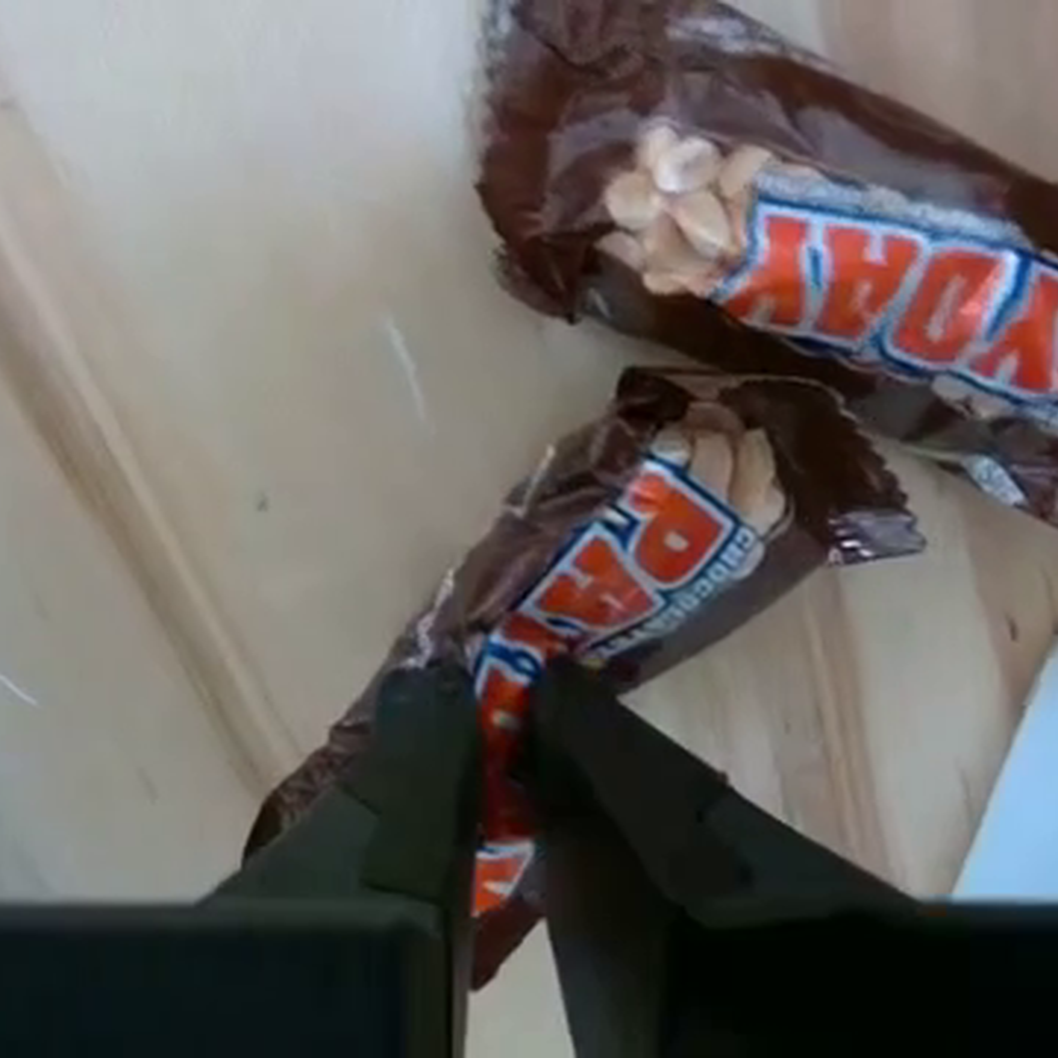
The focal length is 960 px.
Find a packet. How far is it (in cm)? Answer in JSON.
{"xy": [721, 192], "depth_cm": 9.5}
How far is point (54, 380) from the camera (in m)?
0.114
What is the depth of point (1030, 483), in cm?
11.0
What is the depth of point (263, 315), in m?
0.113
